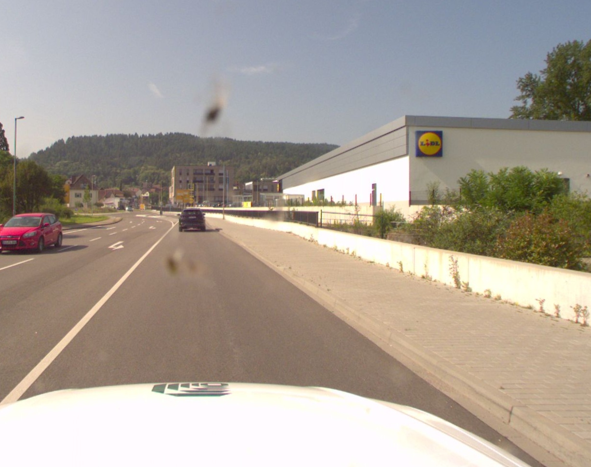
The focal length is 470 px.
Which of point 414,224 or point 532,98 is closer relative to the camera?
point 414,224

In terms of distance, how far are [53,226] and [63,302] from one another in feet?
37.2

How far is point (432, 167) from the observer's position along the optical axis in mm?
38916

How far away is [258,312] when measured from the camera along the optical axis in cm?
711

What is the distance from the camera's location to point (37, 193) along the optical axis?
40.3 m

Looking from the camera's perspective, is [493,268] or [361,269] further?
[361,269]

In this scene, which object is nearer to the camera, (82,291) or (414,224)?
(82,291)

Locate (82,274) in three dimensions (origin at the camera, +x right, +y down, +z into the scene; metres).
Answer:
(-5.19, 1.02, 10.61)

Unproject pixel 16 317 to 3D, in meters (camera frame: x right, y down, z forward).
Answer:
(-4.02, 1.23, 6.10)

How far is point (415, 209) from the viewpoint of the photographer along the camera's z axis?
38.2m

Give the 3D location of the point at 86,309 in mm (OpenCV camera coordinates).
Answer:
(-3331, 1207, 6947)

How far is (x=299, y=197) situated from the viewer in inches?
2896

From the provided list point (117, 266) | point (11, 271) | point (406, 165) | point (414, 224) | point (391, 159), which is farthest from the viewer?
point (391, 159)

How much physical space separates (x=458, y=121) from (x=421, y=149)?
349 cm

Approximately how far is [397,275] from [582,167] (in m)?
35.7

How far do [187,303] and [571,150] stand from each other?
1581 inches

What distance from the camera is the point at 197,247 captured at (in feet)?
63.9

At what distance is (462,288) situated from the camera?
9071 millimetres

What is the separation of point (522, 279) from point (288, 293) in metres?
3.50

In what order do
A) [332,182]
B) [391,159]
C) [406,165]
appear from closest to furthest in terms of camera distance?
[406,165], [391,159], [332,182]

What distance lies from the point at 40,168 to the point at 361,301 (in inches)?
1501

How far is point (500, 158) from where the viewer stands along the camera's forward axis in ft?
131

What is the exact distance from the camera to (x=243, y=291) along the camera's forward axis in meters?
9.04
